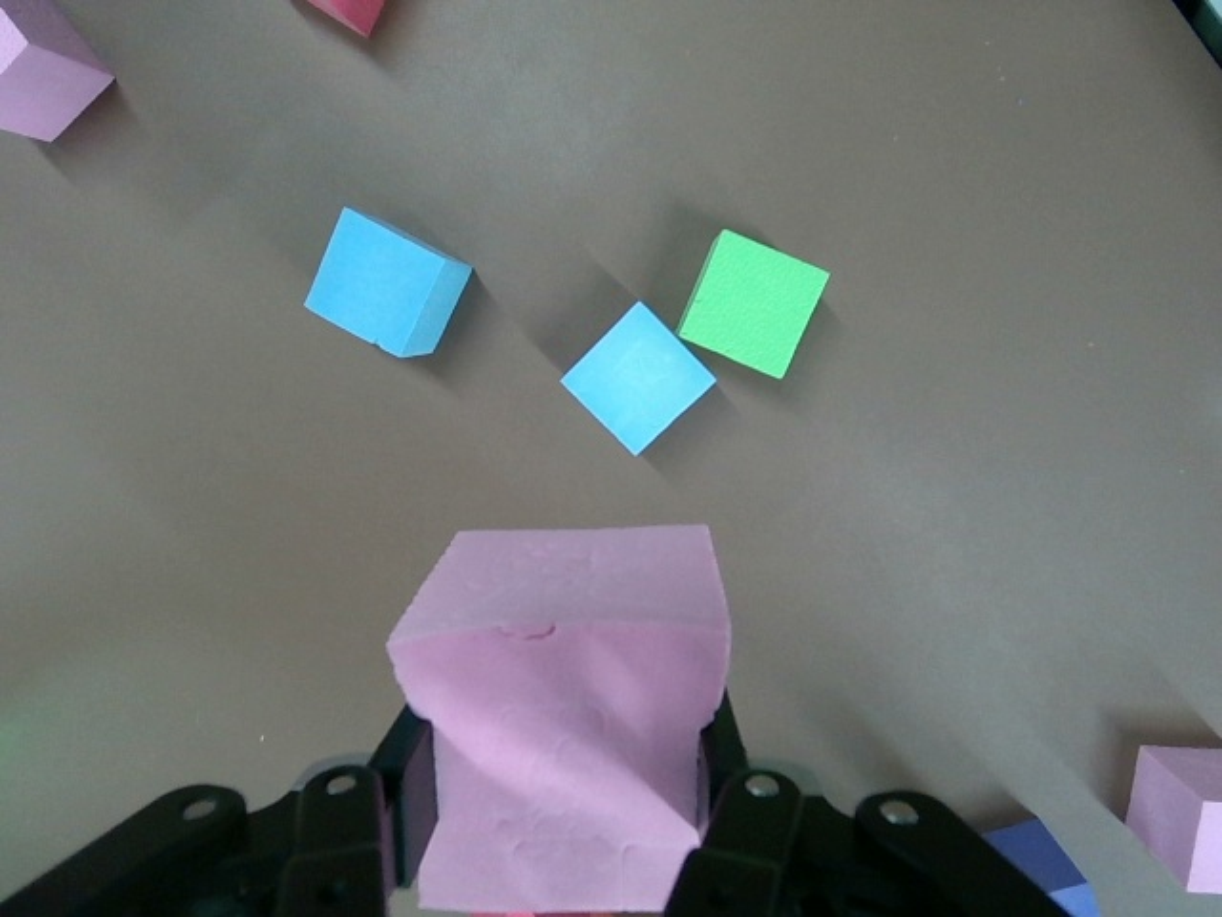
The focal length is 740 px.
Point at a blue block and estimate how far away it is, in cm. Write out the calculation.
Location: (388, 287)
Endpoints: (322, 257), (450, 318)
Size in the image = √((450 − 322)² + (318 − 257)²) = 142 px
Real size ≈ 7.7 cm
Depth = focal length × real size / size in the image = 740 × 7.7 / 142 = 40.1 cm
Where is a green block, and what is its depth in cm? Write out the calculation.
Location: (753, 300)
Endpoints: (697, 280), (804, 326)
Size in the image = √((804 − 697)² + (326 − 280)²) = 116 px
Real size ≈ 6.1 cm
Depth = focal length × real size / size in the image = 740 × 6.1 / 116 = 38.9 cm
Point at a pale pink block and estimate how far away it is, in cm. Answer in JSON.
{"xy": [1177, 782], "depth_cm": 45.7}
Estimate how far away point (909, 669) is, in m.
0.49
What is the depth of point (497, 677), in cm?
13.1
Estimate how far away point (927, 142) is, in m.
0.42
